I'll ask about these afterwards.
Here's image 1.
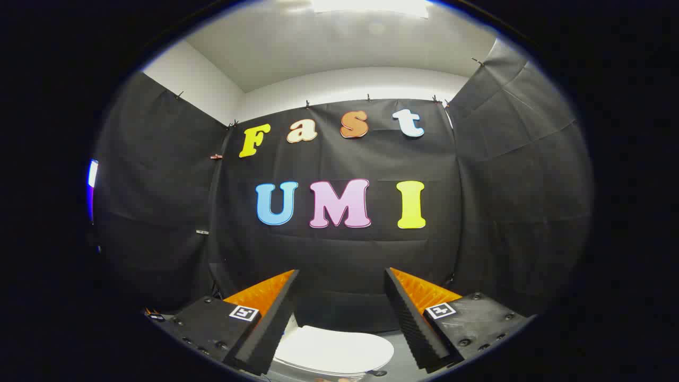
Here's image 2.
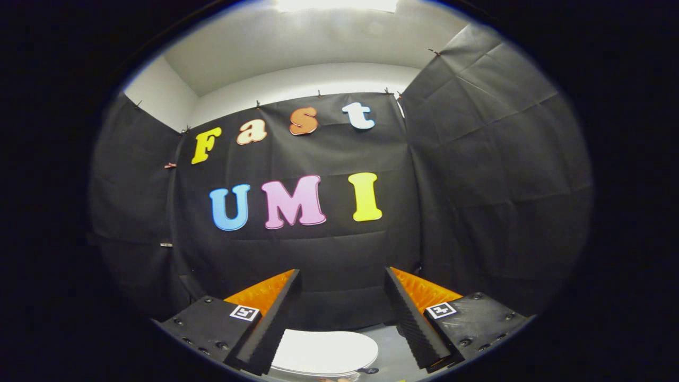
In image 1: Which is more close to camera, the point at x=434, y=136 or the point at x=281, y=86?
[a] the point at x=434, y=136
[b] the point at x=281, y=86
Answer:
[a]
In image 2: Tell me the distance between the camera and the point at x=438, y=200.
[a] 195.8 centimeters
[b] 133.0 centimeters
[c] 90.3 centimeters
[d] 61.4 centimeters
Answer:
[c]
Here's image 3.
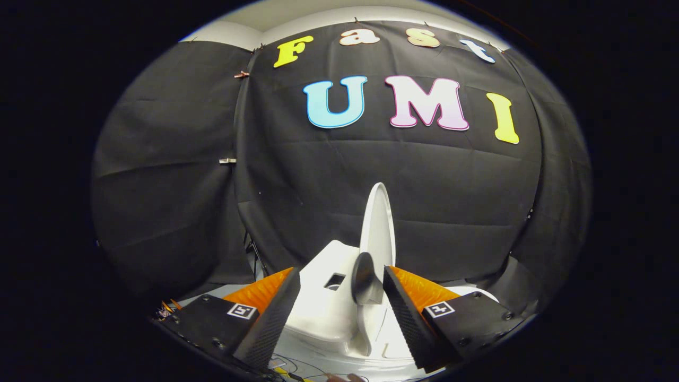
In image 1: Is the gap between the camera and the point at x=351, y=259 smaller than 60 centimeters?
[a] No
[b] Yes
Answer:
[a]
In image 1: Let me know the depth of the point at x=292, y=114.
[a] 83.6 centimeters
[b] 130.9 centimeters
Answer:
[b]
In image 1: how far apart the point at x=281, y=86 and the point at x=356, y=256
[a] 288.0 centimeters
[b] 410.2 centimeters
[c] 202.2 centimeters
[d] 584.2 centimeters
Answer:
[a]
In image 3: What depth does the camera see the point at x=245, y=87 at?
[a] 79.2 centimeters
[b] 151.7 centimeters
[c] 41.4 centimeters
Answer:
[a]
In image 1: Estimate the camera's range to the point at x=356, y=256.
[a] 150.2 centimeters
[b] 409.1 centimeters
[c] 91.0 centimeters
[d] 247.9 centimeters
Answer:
[c]
